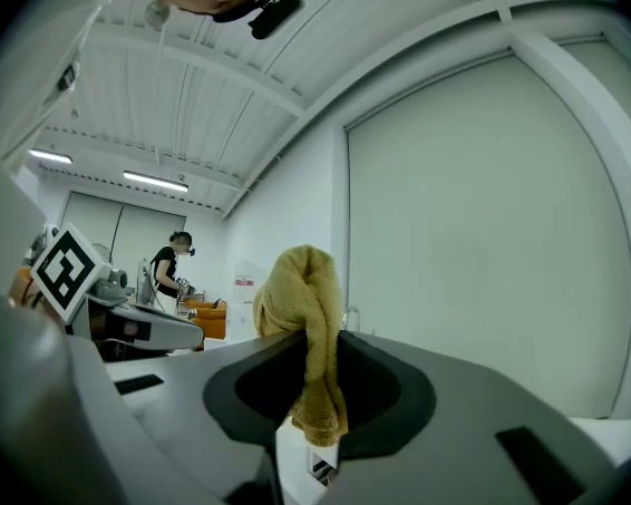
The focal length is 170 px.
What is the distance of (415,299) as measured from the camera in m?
0.740

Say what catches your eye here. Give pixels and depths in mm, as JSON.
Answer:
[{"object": "cloth", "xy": [304, 327], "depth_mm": 100}, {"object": "person", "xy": [170, 270], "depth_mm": 1310}]

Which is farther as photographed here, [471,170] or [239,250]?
[239,250]

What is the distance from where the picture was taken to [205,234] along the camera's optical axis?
146.33 inches

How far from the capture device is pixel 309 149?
56.47 inches

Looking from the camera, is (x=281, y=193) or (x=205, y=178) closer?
(x=281, y=193)

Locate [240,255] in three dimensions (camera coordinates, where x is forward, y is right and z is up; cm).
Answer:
(258.3, -120.5, -5.2)

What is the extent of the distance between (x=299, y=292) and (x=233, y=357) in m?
0.053

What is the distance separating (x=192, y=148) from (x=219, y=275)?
9.185 feet

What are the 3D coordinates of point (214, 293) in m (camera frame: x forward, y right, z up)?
(3.639, -2.404, -0.974)

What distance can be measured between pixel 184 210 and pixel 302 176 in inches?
146.71

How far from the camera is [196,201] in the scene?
11.342 ft

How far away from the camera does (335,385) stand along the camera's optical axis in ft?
0.315

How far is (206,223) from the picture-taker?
3754mm

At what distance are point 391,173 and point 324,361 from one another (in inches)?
43.73

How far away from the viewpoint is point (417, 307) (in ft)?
2.376

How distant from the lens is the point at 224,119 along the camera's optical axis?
149.7 cm
